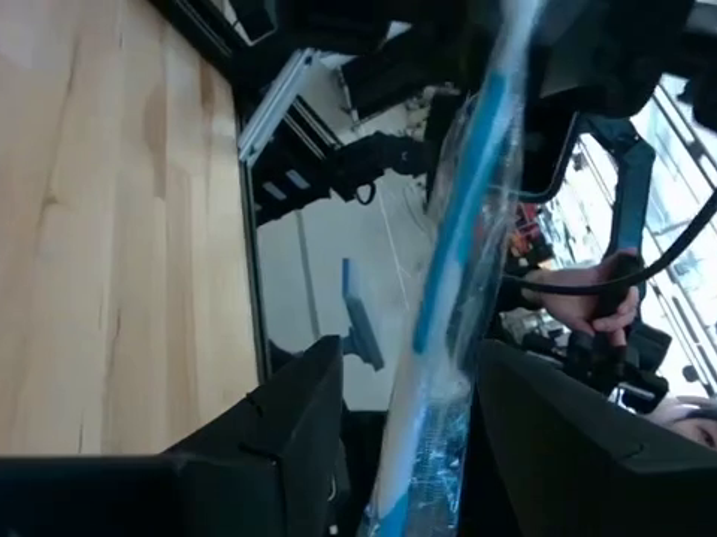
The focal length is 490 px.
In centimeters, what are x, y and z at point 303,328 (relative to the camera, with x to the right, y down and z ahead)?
(-24.8, 27.7, 222.2)

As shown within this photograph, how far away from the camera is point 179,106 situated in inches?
17.05

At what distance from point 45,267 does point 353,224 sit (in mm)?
3163

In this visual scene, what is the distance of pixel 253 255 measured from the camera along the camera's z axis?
1.492 feet

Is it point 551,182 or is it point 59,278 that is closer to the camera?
point 551,182

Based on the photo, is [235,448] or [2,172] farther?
[2,172]

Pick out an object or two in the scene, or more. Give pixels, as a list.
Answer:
- clear wrapper (426,403)

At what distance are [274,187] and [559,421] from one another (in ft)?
2.156

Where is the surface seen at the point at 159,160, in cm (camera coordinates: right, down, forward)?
(-15.4, -8.4, 37.7)

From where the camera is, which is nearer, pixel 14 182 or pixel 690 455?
pixel 690 455

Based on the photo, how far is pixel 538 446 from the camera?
0.076 meters

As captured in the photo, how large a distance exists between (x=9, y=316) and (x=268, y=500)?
9.14 inches

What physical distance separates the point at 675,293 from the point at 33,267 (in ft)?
13.627

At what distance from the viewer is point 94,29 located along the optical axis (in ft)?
1.195

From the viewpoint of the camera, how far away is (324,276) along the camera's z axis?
2650 millimetres

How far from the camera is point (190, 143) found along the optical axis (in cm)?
42.6

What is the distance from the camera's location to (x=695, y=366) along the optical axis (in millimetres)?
3378

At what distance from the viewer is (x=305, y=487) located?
0.234 ft
